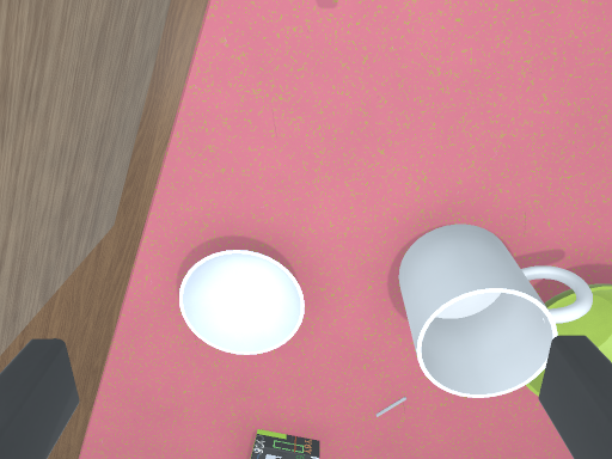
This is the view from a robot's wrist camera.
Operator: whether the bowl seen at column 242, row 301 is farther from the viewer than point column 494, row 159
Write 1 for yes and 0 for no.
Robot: 1
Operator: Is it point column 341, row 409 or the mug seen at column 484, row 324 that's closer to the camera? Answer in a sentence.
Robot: Weighing point column 341, row 409 against the mug seen at column 484, row 324 for camera distance, the nearer is the mug seen at column 484, row 324.
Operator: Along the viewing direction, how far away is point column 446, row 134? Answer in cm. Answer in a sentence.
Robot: Looking through the camera, point column 446, row 134 is about 36.1cm away.
